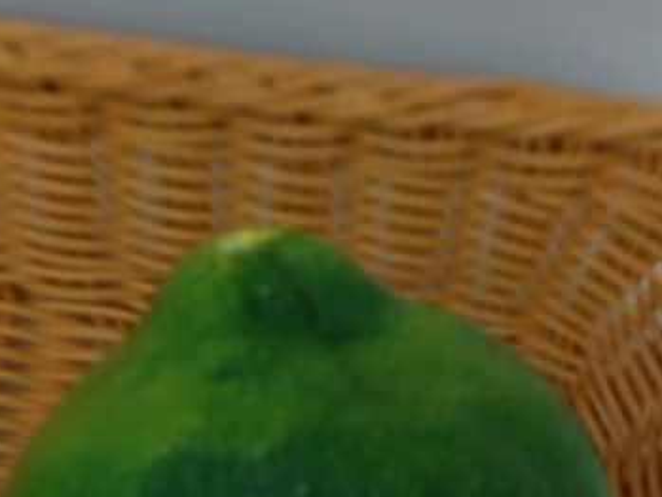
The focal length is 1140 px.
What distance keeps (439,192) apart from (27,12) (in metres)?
0.095

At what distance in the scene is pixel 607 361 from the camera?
24.3cm

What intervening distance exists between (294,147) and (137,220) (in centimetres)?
3.8

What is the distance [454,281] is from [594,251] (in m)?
0.029

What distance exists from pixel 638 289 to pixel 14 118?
128 millimetres

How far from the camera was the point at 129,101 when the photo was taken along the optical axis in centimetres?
21.6

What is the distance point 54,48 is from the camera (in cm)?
21.4

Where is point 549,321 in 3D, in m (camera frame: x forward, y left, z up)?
(0.248, -0.047, -0.016)

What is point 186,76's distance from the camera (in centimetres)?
21.5

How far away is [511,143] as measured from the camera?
0.727 ft

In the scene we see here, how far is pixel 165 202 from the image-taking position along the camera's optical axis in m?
0.231

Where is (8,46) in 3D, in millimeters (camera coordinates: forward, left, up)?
(214, 60, 38)

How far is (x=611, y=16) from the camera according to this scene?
0.757 ft

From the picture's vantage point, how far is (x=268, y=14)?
238 mm

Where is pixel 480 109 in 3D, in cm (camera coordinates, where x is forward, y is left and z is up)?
(21.8, -2.8, 2.6)

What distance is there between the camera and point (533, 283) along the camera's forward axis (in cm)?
24.3

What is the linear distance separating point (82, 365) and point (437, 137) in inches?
3.52

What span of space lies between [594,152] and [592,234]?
0.060 feet
